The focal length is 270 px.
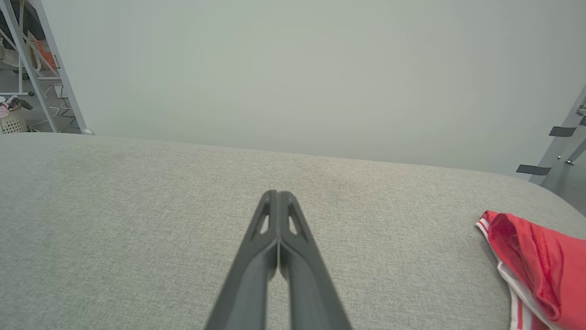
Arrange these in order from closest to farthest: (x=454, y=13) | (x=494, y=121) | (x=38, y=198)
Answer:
1. (x=38, y=198)
2. (x=454, y=13)
3. (x=494, y=121)

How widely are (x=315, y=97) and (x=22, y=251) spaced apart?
21.78 inches

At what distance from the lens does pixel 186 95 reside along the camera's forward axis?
670mm

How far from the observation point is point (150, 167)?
1.265ft

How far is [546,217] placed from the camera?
368mm

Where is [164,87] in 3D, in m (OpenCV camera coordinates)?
(-0.325, -0.197, 0.667)

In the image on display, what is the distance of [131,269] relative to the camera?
0.24 meters

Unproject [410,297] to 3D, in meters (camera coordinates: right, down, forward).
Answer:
(0.101, 0.114, 0.238)

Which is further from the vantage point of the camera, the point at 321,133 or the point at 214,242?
the point at 321,133

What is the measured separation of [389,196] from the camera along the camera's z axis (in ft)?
1.21

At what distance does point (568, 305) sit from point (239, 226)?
27.5 centimetres

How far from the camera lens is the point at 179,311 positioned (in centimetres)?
20.9

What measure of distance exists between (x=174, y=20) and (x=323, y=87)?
0.36 meters

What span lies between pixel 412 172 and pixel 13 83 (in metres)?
3.01

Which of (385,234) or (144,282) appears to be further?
(385,234)

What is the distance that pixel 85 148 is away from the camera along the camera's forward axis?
0.44 metres

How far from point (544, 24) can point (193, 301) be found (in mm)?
688

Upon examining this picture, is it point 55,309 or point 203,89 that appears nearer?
point 55,309

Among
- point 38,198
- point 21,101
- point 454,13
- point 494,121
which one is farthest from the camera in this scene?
point 21,101

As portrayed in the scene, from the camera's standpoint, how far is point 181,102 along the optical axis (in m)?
0.68

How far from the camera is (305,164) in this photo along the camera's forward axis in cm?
43.7

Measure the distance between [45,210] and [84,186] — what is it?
5.5cm

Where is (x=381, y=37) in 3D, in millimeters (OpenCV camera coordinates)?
(167, -244, 542)
